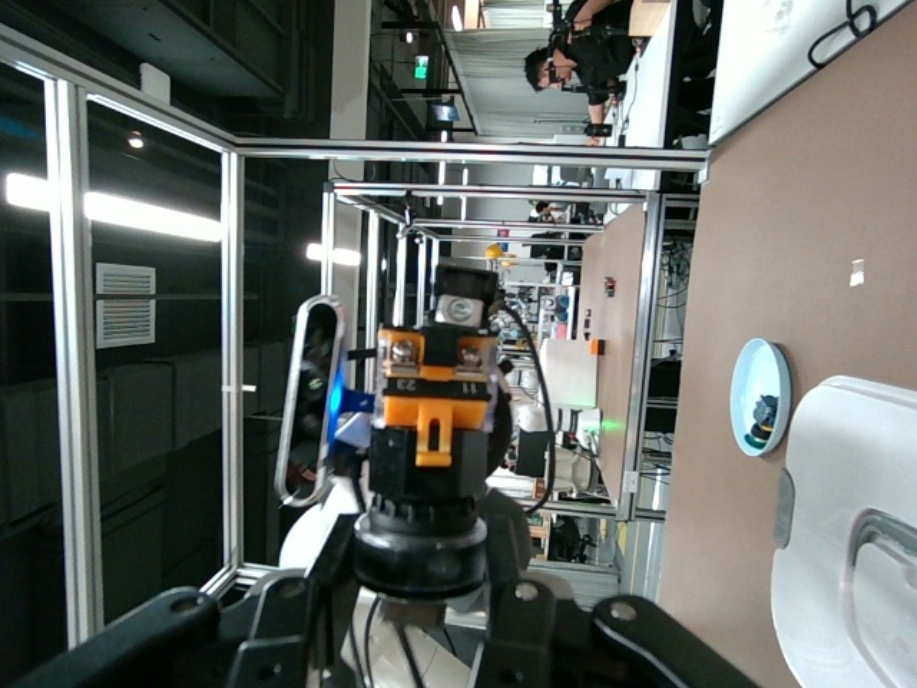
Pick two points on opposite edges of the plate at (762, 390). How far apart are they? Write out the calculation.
Actual size: about 16.8 cm
Edges: (761, 338), (761, 453)
Size in the image = 453 - 338 = 115 px
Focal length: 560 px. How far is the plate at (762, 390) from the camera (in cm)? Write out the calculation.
Distance = focal length * actual size / size in the image = 560 * 16.8 / 115 = 81.8 cm
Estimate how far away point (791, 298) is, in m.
0.80
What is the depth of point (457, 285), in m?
0.15
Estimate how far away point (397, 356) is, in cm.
13.5
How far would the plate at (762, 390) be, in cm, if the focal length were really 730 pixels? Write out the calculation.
Distance = focal length * actual size / size in the image = 730 * 16.8 / 115 = 106.6 cm
